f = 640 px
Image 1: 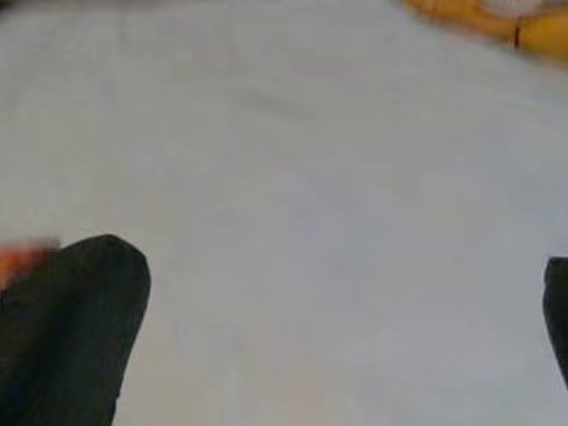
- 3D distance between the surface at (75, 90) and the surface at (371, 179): 404 mm
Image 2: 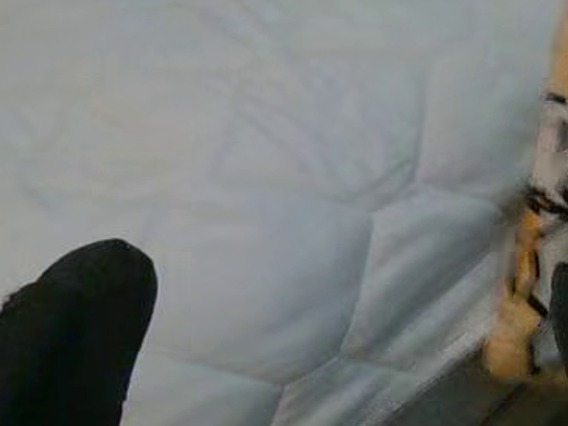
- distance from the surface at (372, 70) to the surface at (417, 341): 171 mm
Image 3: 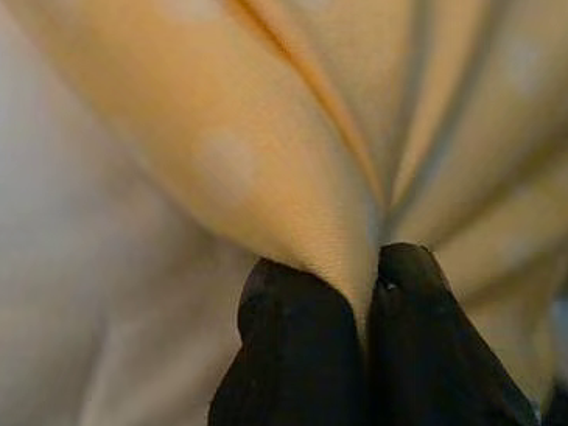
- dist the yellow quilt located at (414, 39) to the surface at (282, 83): 27 mm
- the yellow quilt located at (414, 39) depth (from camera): 93 mm
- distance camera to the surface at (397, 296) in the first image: 404 mm
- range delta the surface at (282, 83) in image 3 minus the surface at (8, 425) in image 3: -90 mm
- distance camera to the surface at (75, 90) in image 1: 756 mm
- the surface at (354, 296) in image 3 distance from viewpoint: 73 mm
